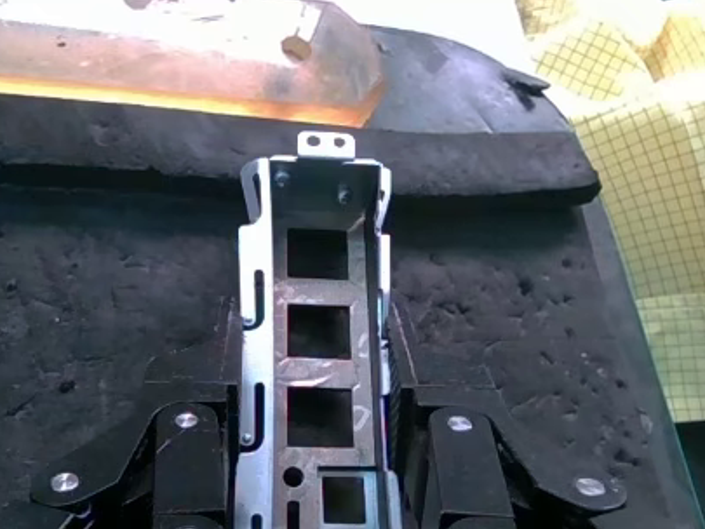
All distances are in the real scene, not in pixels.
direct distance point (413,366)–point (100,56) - 12.7 cm
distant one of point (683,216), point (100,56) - Point (683,216)
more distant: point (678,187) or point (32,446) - Point (678,187)
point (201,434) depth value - 10.3 cm
